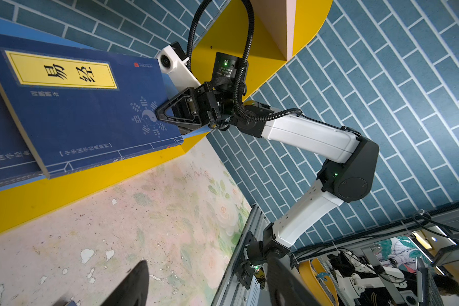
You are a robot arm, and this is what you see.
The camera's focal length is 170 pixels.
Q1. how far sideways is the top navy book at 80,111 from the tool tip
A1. Left: 0.133m

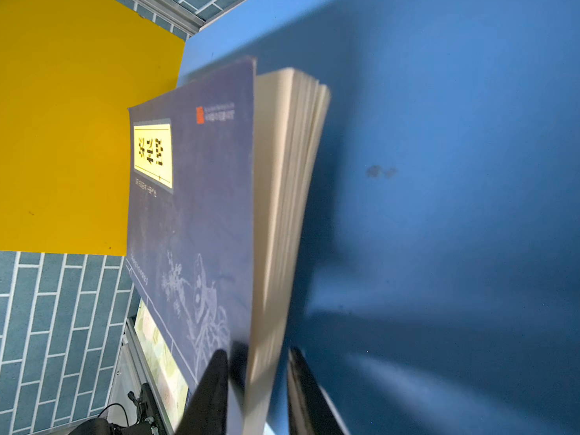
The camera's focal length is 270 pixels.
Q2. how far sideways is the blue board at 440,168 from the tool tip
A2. Right: 0.054m

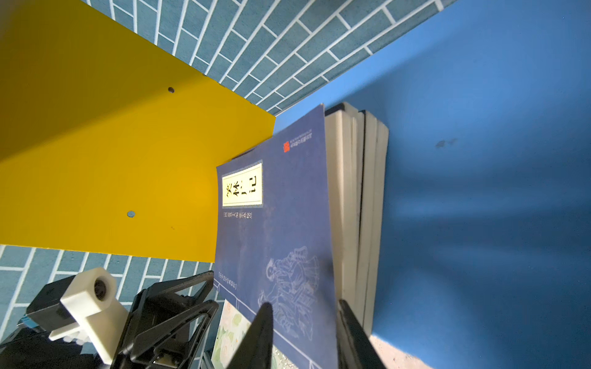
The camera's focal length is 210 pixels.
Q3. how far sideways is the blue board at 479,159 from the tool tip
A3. Right: 0.091m

